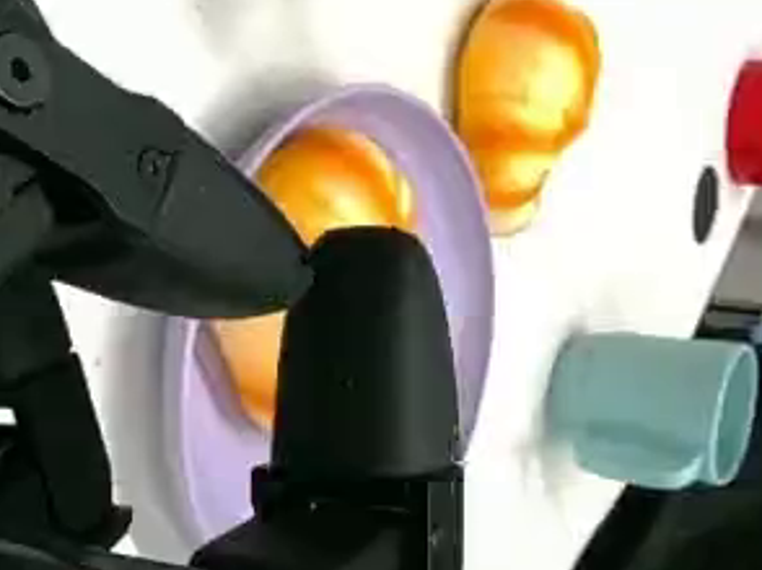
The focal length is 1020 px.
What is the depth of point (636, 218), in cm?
62.9
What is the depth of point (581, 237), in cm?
56.6
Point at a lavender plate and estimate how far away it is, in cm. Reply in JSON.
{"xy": [213, 444], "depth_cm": 34.2}
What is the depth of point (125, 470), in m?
0.315
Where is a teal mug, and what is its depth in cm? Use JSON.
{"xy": [651, 410], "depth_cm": 52.8}
